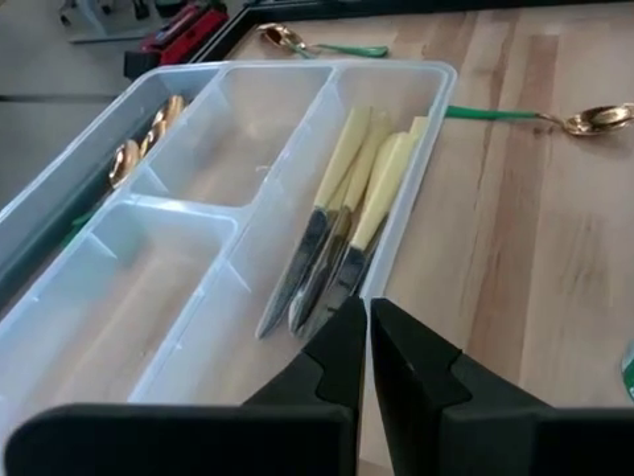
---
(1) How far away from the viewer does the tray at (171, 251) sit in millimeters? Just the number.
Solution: 359
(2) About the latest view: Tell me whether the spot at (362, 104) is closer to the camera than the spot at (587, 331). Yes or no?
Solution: No
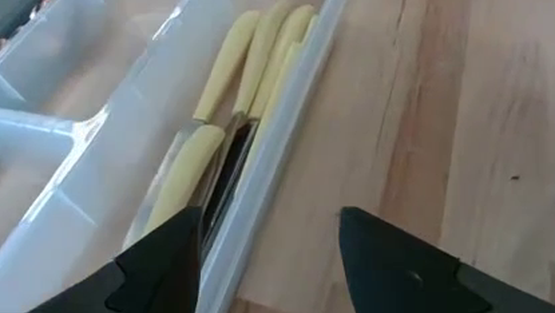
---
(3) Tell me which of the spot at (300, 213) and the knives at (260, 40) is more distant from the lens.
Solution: knives at (260, 40)
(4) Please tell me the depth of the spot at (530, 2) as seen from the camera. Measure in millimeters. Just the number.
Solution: 301
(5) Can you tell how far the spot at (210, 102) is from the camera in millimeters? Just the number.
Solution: 287
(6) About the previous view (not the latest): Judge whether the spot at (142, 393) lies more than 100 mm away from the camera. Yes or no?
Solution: Yes
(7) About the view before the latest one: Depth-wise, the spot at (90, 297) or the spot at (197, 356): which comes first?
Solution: spot at (197, 356)
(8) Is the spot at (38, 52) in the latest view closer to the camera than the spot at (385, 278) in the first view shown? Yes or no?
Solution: No
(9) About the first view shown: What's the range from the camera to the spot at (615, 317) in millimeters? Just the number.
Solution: 240
